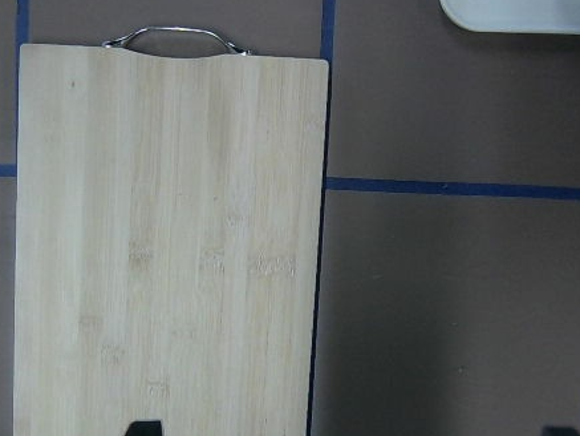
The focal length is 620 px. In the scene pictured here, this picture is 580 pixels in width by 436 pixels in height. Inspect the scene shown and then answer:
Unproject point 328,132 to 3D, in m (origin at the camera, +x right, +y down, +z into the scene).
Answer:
(0.031, -0.069, 0.497)

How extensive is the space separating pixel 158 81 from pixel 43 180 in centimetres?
12.0

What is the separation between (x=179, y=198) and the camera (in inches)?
19.17

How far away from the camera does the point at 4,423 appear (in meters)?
0.513

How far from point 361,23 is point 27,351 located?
1.236ft

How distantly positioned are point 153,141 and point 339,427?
0.917 feet

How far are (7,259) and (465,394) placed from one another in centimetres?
39.4

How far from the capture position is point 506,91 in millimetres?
492

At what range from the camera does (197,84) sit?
484mm

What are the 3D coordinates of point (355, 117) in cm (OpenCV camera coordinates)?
(5.2, -8.0, 49.6)

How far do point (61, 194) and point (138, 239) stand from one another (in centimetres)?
7.0

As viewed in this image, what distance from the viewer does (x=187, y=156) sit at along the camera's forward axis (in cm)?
48.5

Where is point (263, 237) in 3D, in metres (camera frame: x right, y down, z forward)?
(-0.021, 0.015, 0.489)

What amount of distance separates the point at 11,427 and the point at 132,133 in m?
0.270

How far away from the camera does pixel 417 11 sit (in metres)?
0.489

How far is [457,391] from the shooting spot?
1.664 feet

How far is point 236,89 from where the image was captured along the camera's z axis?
484 mm

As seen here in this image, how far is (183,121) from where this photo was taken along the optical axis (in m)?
0.484
